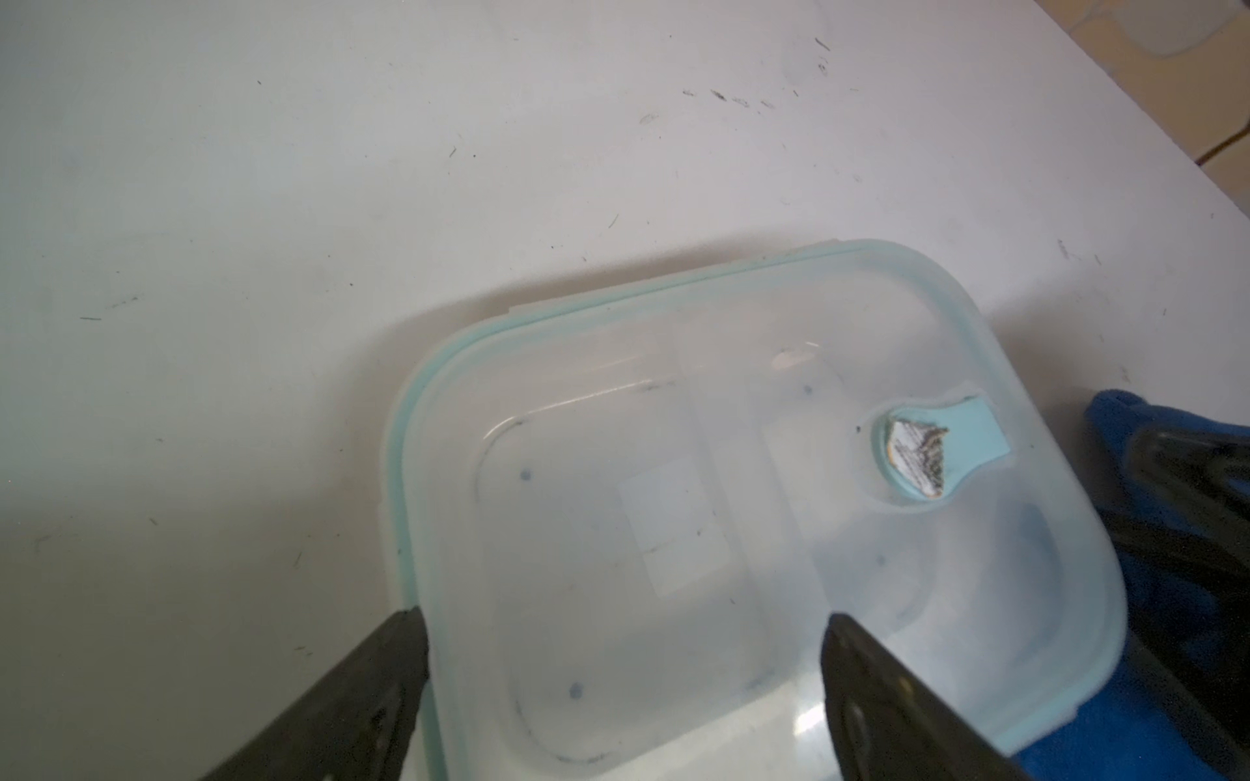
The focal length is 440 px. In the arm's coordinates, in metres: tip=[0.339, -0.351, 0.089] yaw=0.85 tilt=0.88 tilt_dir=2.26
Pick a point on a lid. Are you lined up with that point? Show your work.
Lid: at (711, 514)
Spot straight below the gripper: (587, 616)
Gap right in the picture ≈ 0.050 m
Gap up in the picture ≈ 0.034 m
Picture right, in the arm's axes = (cos(yaw), sin(yaw)) = (cos(0.85), sin(0.85)) = (0.660, 0.751)
Picture up, in the arm's axes = (-sin(yaw), cos(yaw)) = (-0.751, 0.660)
Move = gap right * picture right + gap up * picture up = 0.050 * (0.660, 0.751) + 0.034 * (-0.751, 0.660) = (0.007, 0.060) m
Target = tip + move = (0.339, -0.351) + (0.007, 0.060) = (0.346, -0.291) m
Distance to move = sqrt(0.007^2 + 0.060^2) = 0.060 m
Lined up (within 0.02 m)? 0.060 >= 0.02, so no
